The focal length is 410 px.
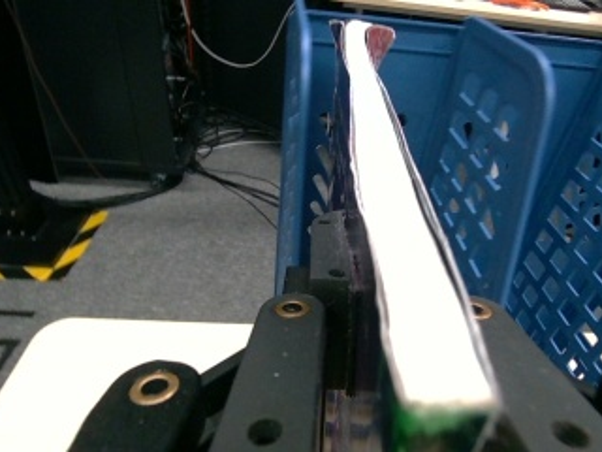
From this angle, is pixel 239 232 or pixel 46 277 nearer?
pixel 46 277

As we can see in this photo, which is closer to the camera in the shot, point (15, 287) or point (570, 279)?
point (570, 279)

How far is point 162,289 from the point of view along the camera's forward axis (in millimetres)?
1236

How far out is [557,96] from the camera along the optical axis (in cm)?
21.5

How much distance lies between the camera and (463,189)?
0.19 metres

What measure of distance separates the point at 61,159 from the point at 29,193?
10.48 inches

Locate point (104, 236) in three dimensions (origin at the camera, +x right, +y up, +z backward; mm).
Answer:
(-654, -35, -1401)

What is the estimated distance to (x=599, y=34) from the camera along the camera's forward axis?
47.26 inches

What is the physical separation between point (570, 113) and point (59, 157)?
5.524 ft

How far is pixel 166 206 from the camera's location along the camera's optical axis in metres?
1.55

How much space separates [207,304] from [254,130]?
3.337 ft

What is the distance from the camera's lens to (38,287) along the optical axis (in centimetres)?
121.6

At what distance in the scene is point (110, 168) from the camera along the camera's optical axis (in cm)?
157.3

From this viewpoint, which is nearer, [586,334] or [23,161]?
[586,334]

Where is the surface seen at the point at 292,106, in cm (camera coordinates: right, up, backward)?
(-0.3, 4.9, -16.9)

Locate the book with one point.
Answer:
[397, 234]

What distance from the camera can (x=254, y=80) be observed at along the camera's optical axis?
1700 millimetres

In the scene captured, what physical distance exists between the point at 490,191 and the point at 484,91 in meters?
0.04
